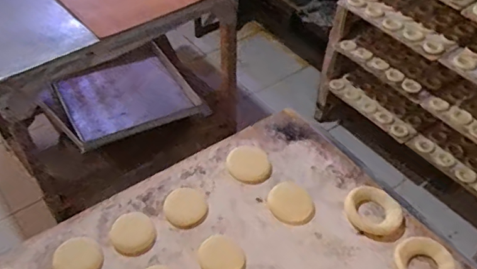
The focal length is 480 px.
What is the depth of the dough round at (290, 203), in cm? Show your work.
Edges: (266, 203), (313, 203)
True size: about 7.3 cm
Size in pixels = 313 - 266 = 47 px
Distance from the camera = focal length * true size / size in pixels = 480 * 7.3 / 47 = 74.6 cm
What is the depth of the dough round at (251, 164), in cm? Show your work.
Edges: (225, 164), (271, 164)
True size: about 7.5 cm
Size in pixels = 271 - 225 = 46 px
Distance from the camera = focal length * true size / size in pixels = 480 * 7.5 / 46 = 78.3 cm
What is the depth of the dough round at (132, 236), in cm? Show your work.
Edges: (108, 234), (156, 234)
True size: about 7.0 cm
Size in pixels = 156 - 108 = 48 px
Distance from the camera = focal length * true size / size in pixels = 480 * 7.0 / 48 = 70.0 cm
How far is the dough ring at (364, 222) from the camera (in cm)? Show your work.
Edges: (344, 210), (402, 210)
True size: about 8.8 cm
Size in pixels = 402 - 344 = 58 px
Distance from the camera = focal length * true size / size in pixels = 480 * 8.8 / 58 = 72.8 cm
